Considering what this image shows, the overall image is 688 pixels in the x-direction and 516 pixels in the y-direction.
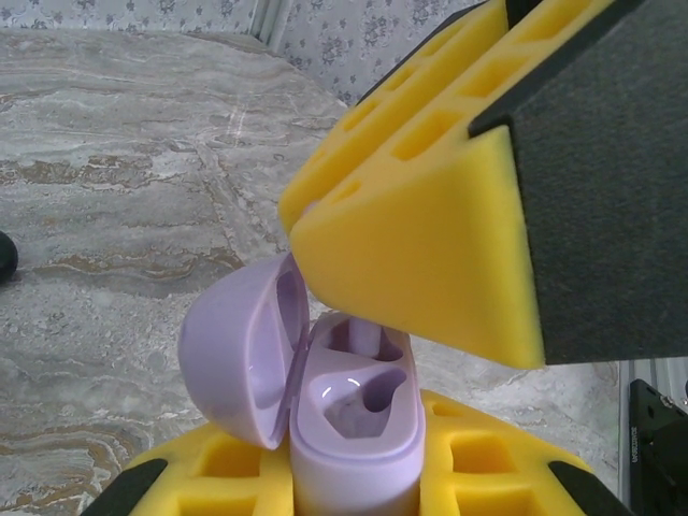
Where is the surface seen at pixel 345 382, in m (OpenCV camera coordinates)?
(-0.001, 0.021, 0.071)

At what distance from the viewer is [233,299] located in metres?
0.064

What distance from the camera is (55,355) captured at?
23.0cm

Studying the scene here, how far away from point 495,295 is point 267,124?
19.65 inches

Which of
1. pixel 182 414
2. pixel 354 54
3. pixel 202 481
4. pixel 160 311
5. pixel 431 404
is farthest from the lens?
pixel 354 54

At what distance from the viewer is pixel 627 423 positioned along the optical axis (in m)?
0.407

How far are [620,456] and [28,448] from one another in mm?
436

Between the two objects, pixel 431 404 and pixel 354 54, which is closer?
pixel 431 404

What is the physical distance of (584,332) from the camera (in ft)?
0.180

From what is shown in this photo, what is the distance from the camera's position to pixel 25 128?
33.6cm

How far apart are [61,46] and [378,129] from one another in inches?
20.01

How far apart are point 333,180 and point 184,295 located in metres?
0.240

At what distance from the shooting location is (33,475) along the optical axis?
7.54 inches

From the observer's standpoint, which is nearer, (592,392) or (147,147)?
(147,147)

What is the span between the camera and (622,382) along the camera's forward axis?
451 millimetres

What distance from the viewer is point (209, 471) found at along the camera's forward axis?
6.4 cm

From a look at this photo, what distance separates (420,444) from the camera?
0.058 metres

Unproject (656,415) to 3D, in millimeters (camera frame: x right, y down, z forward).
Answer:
(307, 157, 417)

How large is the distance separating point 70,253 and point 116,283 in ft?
0.122

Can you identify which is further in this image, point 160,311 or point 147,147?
point 147,147

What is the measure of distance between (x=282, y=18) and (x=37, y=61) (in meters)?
0.450

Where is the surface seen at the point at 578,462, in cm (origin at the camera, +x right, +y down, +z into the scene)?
(3.3, 3.0, 6.1)

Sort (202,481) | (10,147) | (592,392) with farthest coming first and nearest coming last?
(592,392)
(10,147)
(202,481)
